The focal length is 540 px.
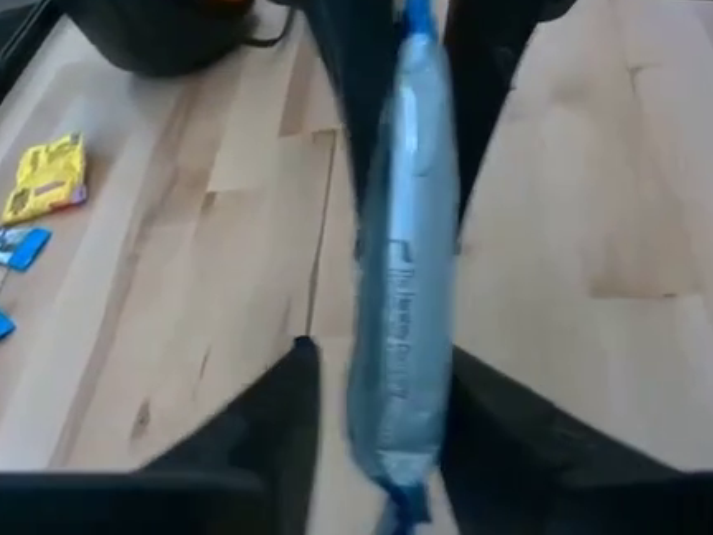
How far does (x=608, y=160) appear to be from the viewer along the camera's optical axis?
0.286 meters

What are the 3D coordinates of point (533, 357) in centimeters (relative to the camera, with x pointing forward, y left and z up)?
(23.5, -7.6, -3.9)

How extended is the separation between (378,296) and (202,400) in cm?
20.2

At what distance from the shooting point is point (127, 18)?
15.13 inches

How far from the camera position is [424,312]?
0.271 ft

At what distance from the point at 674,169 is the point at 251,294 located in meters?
0.225

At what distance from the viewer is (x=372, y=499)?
0.709 feet

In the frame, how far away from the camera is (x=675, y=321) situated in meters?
0.230

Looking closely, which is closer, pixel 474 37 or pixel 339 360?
pixel 474 37

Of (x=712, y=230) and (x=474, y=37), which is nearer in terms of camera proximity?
(x=474, y=37)

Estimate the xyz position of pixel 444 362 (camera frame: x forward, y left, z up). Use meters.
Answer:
(0.082, -0.013, -0.014)

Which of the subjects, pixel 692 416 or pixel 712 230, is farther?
pixel 712 230

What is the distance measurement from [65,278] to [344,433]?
0.220 meters

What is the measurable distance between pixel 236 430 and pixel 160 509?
0.107 ft

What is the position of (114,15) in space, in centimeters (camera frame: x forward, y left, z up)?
(38.2, 17.9, 18.6)

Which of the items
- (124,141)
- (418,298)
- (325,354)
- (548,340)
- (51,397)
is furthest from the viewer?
(124,141)

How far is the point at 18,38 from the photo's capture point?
0.543 meters

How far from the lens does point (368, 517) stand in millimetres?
213

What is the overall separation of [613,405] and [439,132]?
17.5 cm

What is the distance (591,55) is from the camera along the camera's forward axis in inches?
13.19

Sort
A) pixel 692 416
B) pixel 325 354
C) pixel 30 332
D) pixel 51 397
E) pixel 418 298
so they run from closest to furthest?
pixel 418 298 → pixel 692 416 → pixel 325 354 → pixel 51 397 → pixel 30 332

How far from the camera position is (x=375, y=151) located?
97 mm

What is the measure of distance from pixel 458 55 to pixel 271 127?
0.288 m
